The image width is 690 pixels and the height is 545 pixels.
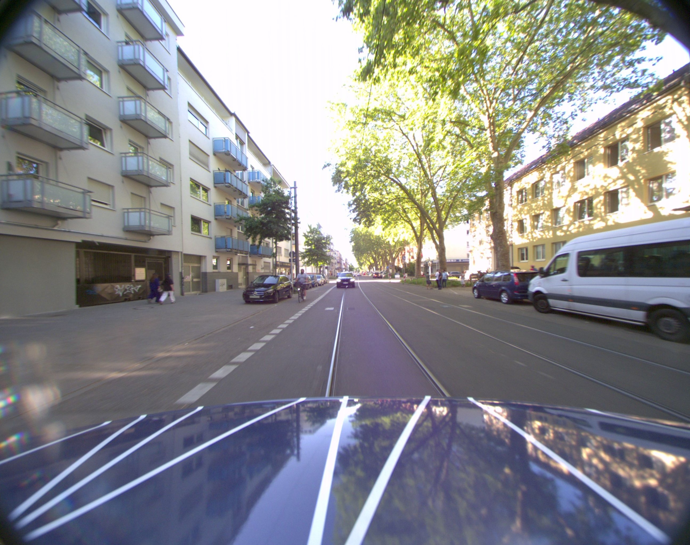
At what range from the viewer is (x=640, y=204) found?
16977mm

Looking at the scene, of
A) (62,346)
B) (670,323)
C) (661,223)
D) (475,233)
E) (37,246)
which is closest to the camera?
(670,323)

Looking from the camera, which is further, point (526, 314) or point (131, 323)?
point (526, 314)

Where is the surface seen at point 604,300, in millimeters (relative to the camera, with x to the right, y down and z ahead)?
(6817, 667, 6403)

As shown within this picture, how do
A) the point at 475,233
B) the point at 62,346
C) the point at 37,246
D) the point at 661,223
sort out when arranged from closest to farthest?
the point at 62,346 → the point at 37,246 → the point at 661,223 → the point at 475,233

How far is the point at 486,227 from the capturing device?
123 ft

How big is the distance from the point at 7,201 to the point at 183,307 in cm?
658

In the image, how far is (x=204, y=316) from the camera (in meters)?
9.99

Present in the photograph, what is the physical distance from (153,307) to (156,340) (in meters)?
7.39

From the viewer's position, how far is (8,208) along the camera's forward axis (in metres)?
8.00

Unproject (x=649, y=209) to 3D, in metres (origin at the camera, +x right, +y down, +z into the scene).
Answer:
(20.64, -4.47, 16.52)

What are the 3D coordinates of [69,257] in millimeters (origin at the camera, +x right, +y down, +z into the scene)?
(-11604, -724, 10148)

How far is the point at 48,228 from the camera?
30.5 feet

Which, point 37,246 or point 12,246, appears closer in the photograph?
point 12,246

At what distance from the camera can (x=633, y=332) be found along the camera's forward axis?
5.74m

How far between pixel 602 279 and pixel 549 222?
23885 millimetres

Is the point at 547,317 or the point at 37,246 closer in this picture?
the point at 547,317

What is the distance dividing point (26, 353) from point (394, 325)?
353 inches

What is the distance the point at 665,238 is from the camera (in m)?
5.20

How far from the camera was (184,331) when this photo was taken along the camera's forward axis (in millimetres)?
7386

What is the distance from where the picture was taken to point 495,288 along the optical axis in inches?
470

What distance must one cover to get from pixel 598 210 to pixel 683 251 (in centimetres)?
2100

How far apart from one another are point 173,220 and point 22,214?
7.33 metres
